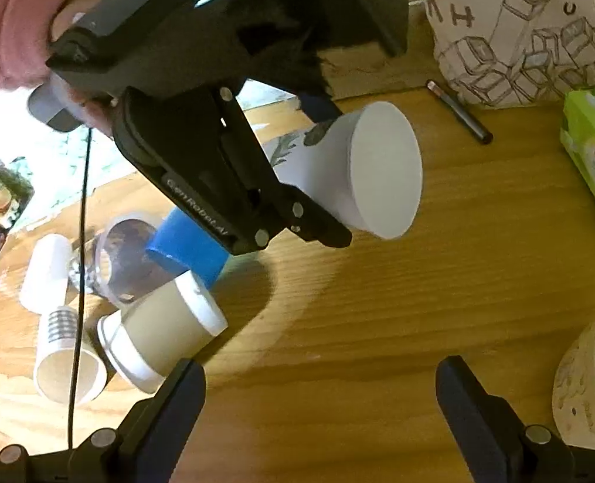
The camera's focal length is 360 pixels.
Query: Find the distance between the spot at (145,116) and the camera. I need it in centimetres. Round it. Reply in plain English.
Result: The spot at (145,116) has a depth from the camera of 13 centimetres.
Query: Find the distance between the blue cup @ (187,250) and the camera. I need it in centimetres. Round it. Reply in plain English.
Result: The blue cup @ (187,250) has a depth from the camera of 27 centimetres.
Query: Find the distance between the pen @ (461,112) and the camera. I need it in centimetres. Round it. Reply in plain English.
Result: The pen @ (461,112) has a depth from the camera of 31 centimetres.
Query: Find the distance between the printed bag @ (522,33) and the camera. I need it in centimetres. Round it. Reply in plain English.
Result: The printed bag @ (522,33) has a depth from the camera of 23 centimetres.
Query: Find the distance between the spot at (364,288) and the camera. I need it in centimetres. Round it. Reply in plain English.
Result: The spot at (364,288) has a depth from the camera of 26 centimetres.
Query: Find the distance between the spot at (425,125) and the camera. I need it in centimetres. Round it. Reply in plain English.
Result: The spot at (425,125) has a depth from the camera of 33 centimetres.
